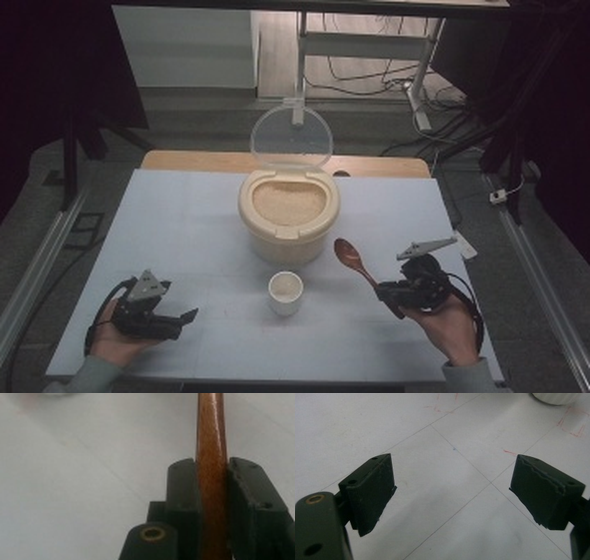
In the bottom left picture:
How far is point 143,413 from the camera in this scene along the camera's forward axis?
21.7 cm

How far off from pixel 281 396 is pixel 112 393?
119mm

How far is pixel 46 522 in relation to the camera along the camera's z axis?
0.713 feet

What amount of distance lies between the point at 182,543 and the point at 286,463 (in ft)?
0.428

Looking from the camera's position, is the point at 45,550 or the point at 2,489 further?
the point at 2,489

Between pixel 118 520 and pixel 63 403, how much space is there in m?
0.101

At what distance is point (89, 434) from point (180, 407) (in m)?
0.068

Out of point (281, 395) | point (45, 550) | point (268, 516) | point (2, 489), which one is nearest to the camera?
point (268, 516)

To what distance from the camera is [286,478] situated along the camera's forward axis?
0.580 ft

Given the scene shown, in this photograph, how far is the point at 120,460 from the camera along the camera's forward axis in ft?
0.699

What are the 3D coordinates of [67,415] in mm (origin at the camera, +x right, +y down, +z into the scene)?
(-58, -46, 236)

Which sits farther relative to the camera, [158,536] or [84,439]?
[84,439]

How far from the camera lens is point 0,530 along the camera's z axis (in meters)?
0.226

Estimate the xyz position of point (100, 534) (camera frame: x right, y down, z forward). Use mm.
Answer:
(-29, 37, 203)

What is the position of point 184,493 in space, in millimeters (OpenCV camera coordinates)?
(10, 5, 82)

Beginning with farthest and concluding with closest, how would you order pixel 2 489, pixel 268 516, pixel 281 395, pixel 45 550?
1. pixel 2 489
2. pixel 45 550
3. pixel 281 395
4. pixel 268 516

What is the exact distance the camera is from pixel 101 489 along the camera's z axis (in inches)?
8.34

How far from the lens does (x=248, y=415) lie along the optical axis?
0.636ft

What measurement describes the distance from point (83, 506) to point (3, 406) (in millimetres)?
112

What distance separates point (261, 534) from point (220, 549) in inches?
0.77

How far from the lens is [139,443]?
0.697 feet

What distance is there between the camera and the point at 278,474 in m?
0.179

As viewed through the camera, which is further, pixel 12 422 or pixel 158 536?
pixel 12 422
